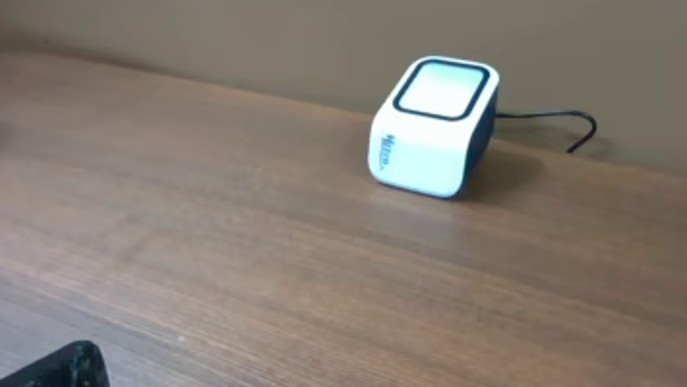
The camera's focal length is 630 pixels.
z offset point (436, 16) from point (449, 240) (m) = 0.15
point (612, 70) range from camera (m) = 0.57
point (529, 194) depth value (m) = 0.54
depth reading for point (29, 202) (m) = 0.55
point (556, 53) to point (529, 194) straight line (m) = 0.15
